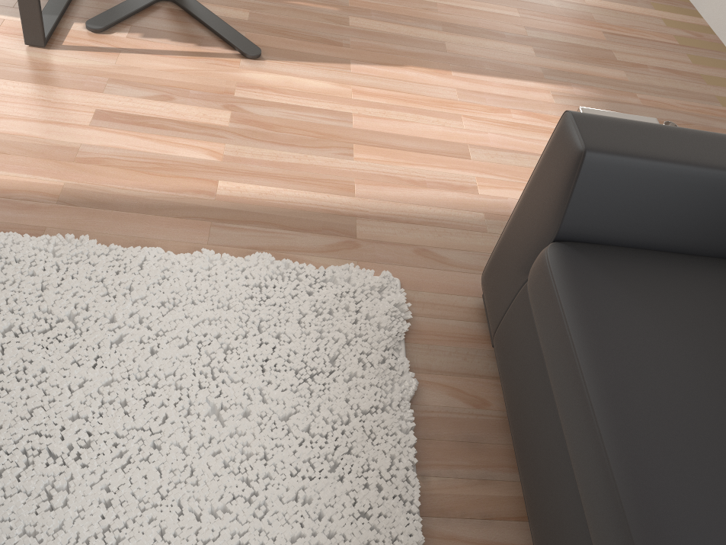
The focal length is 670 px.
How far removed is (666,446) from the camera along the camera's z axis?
1.13 meters

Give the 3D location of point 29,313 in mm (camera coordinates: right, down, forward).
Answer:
(-761, 92, 1545)

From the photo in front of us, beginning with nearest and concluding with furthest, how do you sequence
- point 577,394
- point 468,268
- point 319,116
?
point 577,394 < point 468,268 < point 319,116

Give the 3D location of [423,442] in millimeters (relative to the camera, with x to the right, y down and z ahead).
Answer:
(139, 384, 1586)

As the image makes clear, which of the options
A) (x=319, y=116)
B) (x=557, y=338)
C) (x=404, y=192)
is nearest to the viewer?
(x=557, y=338)

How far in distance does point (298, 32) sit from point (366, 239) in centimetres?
111

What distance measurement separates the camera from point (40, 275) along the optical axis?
1614 millimetres

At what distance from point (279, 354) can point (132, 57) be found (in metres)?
1.30

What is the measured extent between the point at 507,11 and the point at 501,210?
141 cm

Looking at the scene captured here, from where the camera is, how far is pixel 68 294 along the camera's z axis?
159cm

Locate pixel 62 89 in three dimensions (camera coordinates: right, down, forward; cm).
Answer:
(-97, -59, 210)

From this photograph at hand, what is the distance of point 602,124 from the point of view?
140 centimetres

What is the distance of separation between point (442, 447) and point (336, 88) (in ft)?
4.51

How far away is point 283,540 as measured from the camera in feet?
4.46

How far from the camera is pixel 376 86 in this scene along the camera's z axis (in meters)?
2.46

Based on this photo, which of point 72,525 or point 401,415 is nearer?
point 72,525

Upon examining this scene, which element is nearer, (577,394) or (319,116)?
(577,394)

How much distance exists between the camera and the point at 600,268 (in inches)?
54.1

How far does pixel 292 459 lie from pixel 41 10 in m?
1.68

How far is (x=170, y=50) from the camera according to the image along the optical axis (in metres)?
2.35

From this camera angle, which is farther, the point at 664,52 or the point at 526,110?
the point at 664,52

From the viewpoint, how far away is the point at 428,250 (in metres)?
1.97

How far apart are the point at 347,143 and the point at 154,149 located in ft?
2.04
